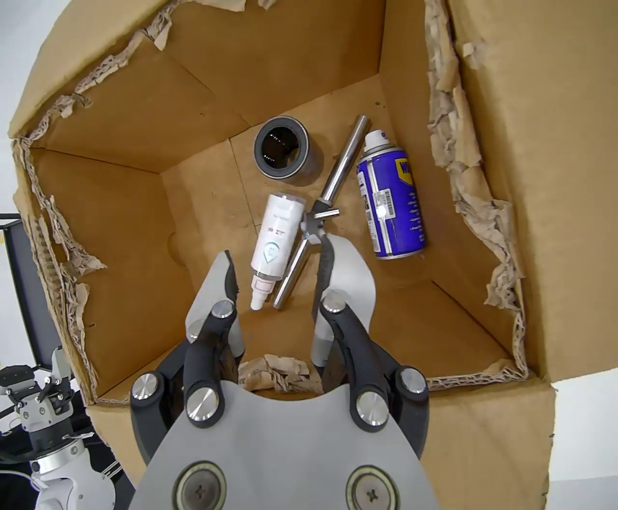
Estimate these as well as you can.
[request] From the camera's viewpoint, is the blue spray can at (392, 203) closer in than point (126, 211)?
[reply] yes
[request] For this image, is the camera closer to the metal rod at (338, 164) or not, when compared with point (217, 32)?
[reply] no
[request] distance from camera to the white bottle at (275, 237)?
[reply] 9 inches
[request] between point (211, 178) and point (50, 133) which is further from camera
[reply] point (211, 178)
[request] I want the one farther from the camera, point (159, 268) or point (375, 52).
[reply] point (159, 268)
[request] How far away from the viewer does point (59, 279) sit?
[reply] 7 inches
